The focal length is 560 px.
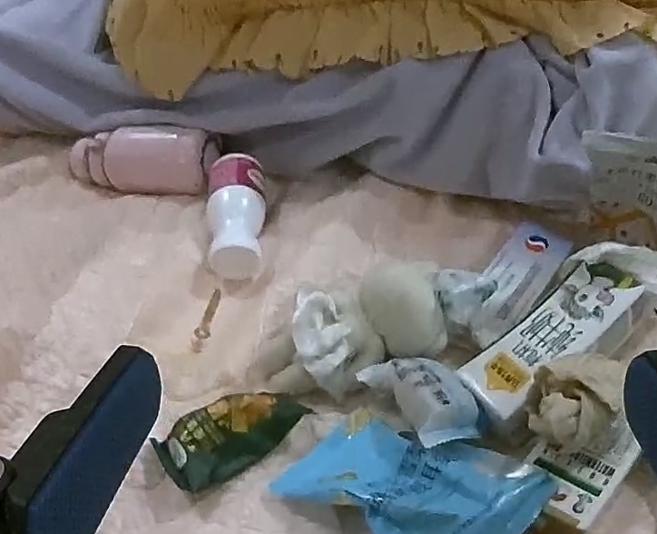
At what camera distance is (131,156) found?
1.658ft

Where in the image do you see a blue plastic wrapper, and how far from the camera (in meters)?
(418, 501), 0.245 meters

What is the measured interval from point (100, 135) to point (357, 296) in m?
0.334

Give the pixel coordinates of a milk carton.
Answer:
(545, 337)

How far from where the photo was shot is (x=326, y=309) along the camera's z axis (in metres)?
0.357

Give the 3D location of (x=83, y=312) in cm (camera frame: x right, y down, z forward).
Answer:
(-18.7, 3.8, 40.0)

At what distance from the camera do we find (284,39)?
0.459 meters

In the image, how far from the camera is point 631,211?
357 mm

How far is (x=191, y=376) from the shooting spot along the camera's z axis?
36.2cm

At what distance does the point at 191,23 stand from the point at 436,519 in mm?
432

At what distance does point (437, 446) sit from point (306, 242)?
0.683 ft

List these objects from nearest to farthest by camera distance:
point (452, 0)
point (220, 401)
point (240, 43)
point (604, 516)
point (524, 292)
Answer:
point (604, 516) < point (220, 401) < point (524, 292) < point (452, 0) < point (240, 43)

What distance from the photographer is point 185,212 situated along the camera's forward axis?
0.490 m

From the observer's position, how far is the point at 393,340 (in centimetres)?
34.3

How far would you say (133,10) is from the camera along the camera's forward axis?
455mm

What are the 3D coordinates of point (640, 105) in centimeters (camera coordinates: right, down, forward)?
(22.6, -11.4, 35.0)

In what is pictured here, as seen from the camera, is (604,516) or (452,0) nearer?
(604,516)

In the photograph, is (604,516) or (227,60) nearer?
(604,516)

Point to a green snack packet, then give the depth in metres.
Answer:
(223, 433), 0.309 metres

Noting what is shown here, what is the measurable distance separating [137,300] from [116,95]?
0.770 ft

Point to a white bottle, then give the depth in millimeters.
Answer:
(236,213), 433 millimeters

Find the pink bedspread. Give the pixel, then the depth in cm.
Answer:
(37, 300), 41.0 cm
